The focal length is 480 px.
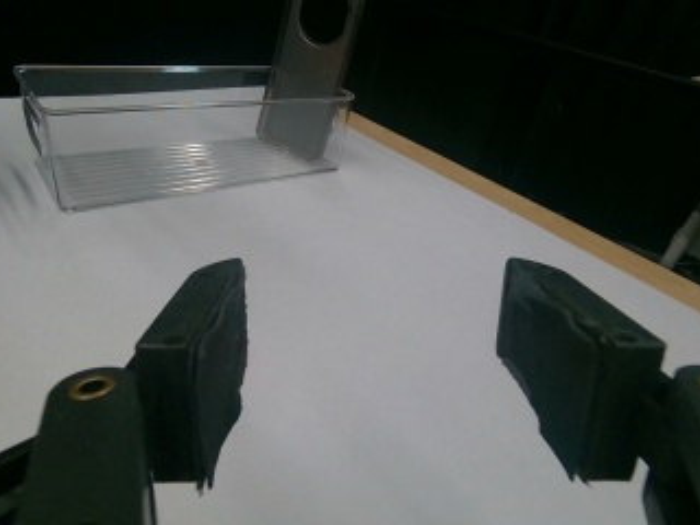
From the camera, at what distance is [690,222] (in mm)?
1452

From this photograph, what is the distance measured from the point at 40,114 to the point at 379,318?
24.9cm

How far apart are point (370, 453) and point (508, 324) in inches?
5.57

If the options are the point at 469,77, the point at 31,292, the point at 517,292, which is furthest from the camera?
the point at 469,77

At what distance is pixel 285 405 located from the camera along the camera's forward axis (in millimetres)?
228

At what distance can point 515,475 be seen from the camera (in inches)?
8.63

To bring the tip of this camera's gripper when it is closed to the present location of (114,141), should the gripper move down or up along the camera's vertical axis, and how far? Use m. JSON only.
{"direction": "up", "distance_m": 0.091}

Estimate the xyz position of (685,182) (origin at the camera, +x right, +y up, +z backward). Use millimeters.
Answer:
(1241, 296, -1796)

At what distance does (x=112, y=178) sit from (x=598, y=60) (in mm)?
1045

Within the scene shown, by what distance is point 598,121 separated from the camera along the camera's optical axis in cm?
189.8

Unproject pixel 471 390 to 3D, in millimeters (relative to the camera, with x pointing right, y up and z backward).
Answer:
(65, -69, -259)

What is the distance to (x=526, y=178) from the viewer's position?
5.420ft

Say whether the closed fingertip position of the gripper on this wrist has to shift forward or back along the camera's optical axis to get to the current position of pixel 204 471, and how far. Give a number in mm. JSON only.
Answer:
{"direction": "back", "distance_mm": 41}

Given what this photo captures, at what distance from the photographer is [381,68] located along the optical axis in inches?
59.97

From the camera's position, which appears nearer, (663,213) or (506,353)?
(506,353)

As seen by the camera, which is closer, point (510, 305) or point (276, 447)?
point (510, 305)

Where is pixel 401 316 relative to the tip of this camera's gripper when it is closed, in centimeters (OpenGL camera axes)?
(2.8, -2.7, -18.8)

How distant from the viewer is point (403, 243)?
0.37 m

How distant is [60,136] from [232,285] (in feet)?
0.94

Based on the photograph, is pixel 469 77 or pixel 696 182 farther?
pixel 696 182

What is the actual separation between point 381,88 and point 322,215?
4.247 feet

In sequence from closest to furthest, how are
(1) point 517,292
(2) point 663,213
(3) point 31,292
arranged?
(1) point 517,292
(3) point 31,292
(2) point 663,213

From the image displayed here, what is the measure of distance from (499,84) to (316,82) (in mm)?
1203

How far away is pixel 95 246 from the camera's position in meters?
0.30

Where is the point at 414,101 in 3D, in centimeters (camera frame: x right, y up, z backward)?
(21.9, 54.8, -162.9)

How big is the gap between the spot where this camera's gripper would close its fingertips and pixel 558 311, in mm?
45

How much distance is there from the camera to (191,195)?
1.230 ft
